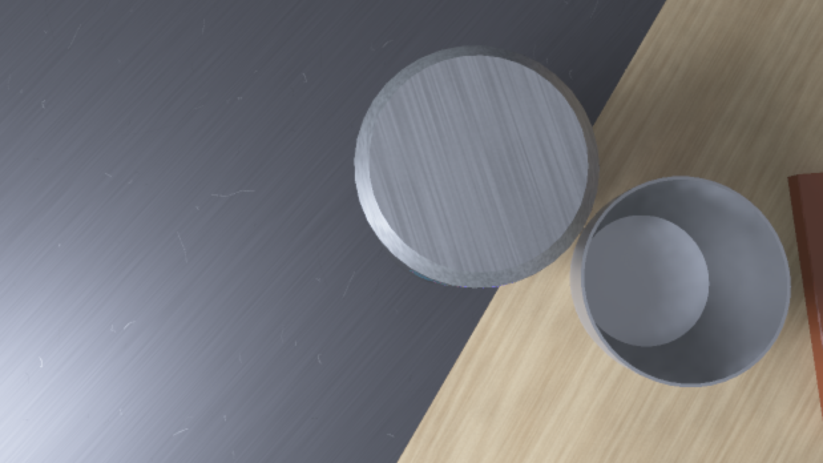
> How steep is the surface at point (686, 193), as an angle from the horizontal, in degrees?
83
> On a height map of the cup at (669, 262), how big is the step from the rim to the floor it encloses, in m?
0.046
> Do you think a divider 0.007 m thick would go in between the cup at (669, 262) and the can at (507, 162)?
Yes.
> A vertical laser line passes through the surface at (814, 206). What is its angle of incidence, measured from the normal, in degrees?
0
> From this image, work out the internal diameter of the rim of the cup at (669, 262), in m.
0.070
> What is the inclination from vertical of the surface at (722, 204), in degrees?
4
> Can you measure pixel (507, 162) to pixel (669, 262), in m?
0.142
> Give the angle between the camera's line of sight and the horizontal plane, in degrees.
86
